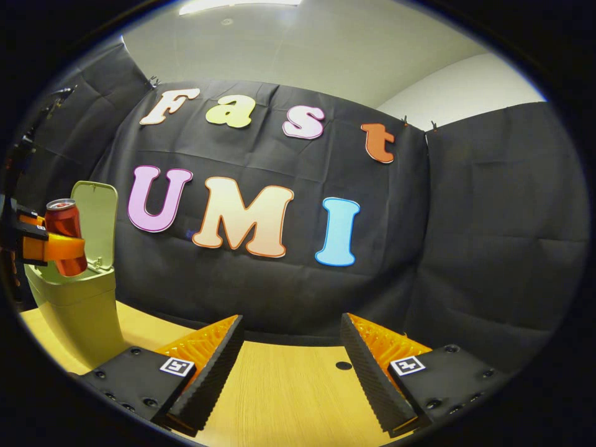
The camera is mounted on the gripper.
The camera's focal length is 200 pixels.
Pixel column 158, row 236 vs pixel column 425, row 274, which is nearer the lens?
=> For pixel column 158, row 236 versus pixel column 425, row 274, closer to the camera is pixel column 158, row 236.
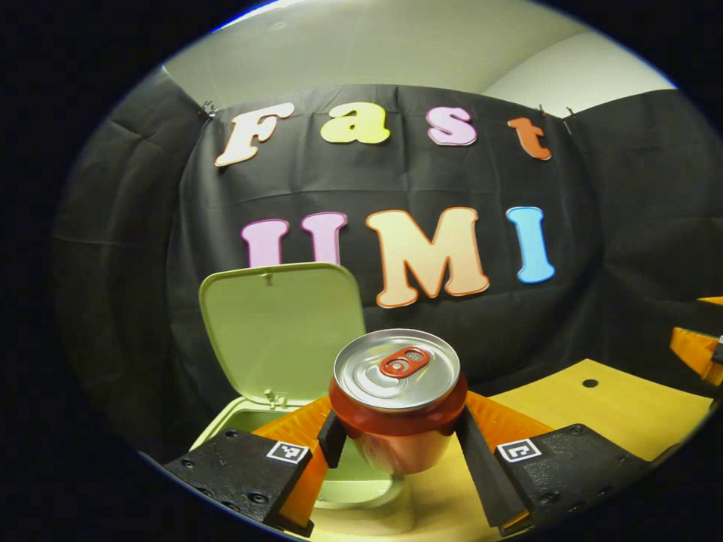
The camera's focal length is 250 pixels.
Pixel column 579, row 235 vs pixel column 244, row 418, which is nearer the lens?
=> For pixel column 579, row 235 versus pixel column 244, row 418, closer to the camera is pixel column 244, row 418.
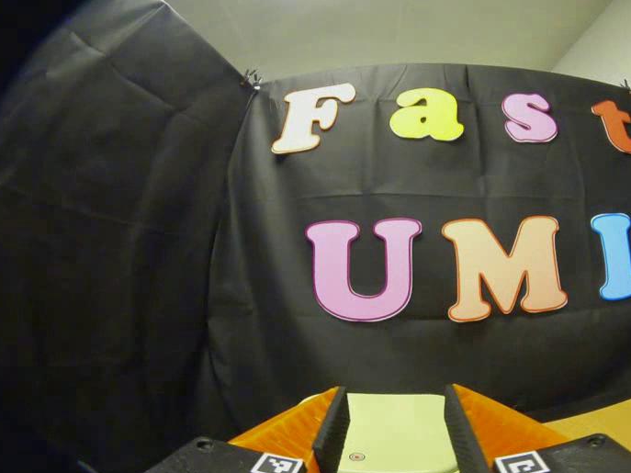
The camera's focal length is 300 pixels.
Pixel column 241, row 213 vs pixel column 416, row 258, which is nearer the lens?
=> For pixel column 241, row 213 versus pixel column 416, row 258, closer to the camera is pixel column 416, row 258.
